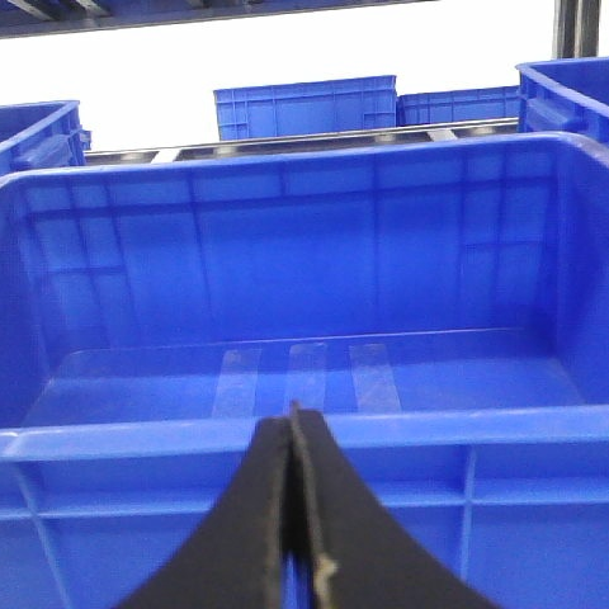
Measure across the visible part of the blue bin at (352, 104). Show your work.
True span ≈ 42.6 cm
Edge pixels: (217, 115), (394, 101)
Span in the image = √((394 − 217)² + (115 − 101)²) = 178 px
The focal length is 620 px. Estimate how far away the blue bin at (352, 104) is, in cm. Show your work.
Distance = focal length × true span ÷ span in the image = 620 × 42.6 ÷ 178 = 148.4 cm
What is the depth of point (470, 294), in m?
0.510
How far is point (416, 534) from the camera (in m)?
0.206
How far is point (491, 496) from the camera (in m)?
0.195
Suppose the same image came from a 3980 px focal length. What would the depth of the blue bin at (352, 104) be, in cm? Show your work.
Distance = focal length × true span ÷ span in the image = 3980 × 42.6 ÷ 178 = 952.5 cm
